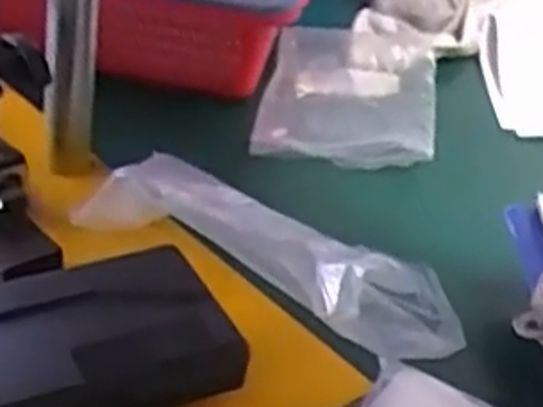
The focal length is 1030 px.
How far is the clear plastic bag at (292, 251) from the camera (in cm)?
65.6
